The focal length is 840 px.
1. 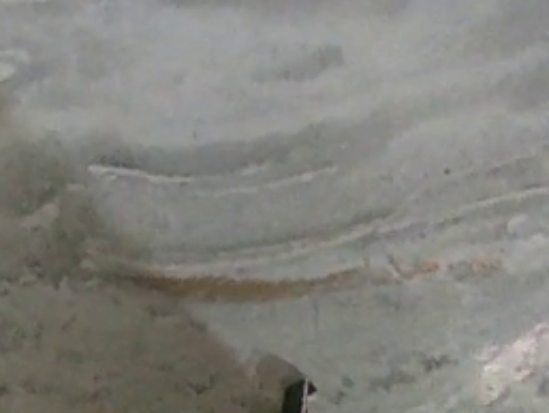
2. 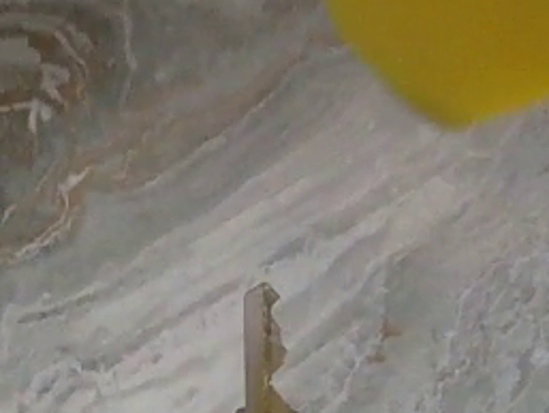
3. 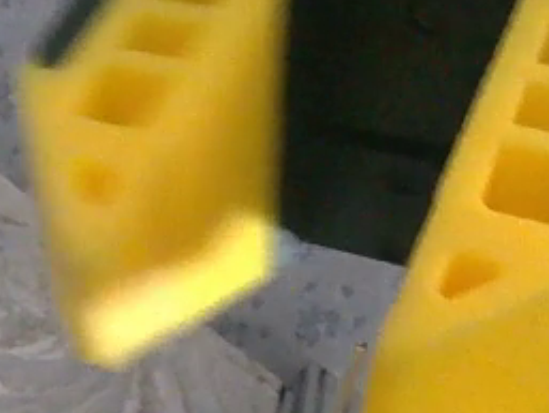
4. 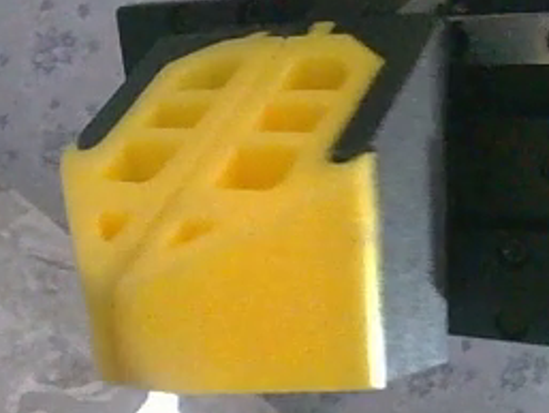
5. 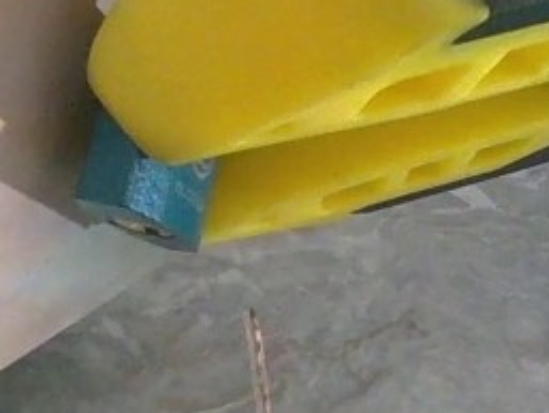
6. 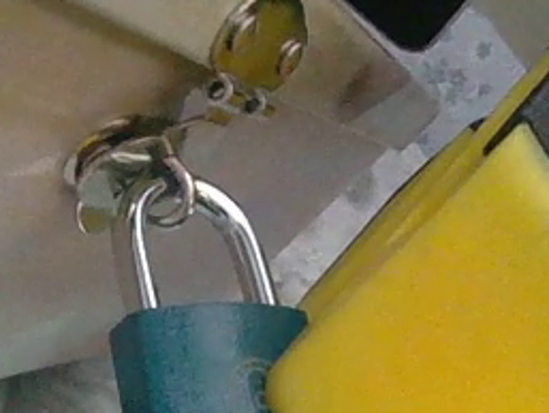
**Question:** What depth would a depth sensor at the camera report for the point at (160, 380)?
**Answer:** approximately 8 cm

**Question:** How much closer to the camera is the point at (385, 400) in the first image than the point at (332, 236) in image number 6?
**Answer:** 33 cm

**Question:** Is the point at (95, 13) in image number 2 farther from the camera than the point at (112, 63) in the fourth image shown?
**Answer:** nope

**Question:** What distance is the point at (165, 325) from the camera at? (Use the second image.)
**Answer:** approximately 21 cm

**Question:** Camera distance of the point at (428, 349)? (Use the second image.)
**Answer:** approximately 21 cm

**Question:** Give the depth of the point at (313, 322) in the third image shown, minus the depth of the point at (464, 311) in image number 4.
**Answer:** 63 cm

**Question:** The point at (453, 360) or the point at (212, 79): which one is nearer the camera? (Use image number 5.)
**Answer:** the point at (212, 79)

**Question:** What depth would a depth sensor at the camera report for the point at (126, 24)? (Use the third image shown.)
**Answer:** approximately 12 cm

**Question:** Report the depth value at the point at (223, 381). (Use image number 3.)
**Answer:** approximately 68 cm

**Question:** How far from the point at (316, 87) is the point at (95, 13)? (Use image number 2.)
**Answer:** approximately 7 cm

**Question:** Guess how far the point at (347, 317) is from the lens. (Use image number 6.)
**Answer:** approximately 8 cm

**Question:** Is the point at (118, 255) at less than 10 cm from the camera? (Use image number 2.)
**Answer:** nope

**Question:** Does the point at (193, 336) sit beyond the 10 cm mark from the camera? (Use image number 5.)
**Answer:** yep

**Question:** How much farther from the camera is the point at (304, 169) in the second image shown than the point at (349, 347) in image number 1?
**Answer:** 14 cm

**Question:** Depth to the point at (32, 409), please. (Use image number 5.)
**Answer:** approximately 23 cm

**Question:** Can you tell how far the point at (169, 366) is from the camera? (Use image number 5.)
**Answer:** approximately 26 cm

